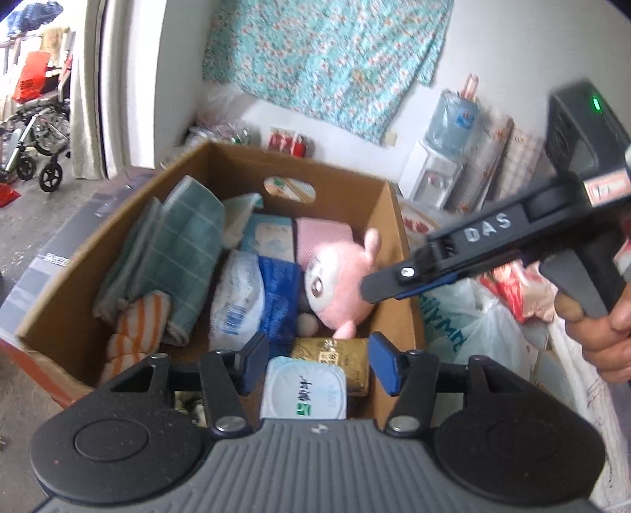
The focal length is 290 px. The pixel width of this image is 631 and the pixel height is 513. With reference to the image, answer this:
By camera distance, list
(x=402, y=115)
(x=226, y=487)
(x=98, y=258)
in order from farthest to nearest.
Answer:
(x=402, y=115) → (x=98, y=258) → (x=226, y=487)

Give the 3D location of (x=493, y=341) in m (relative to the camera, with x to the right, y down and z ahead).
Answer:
(0.155, 0.066, 0.229)

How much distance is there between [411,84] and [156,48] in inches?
55.38

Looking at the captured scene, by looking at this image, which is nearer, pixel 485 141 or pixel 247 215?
pixel 247 215

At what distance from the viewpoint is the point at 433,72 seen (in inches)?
55.39

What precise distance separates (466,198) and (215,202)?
182.8cm

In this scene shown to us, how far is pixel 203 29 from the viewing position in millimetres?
1181

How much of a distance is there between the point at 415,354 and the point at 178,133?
1781 millimetres

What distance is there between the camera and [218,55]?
4.457 ft

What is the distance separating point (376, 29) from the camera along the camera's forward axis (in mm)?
1269

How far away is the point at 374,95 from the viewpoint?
154.3 cm

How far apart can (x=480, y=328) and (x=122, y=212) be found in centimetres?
35.8

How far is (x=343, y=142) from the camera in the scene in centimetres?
177.1

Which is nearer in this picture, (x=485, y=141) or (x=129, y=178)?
(x=129, y=178)

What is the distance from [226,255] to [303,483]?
1.084 ft

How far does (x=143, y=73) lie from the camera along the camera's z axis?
3.174 ft

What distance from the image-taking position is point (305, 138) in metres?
1.743

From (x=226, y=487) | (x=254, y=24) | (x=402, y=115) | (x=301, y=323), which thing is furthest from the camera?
(x=402, y=115)

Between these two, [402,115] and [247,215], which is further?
[402,115]

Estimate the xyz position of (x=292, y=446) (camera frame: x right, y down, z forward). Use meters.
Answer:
(-0.006, 0.038, 0.055)

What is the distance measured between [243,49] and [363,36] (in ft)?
2.269

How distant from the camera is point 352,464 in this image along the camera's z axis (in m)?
0.050

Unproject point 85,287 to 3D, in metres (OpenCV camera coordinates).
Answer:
(-0.205, 0.017, 0.199)
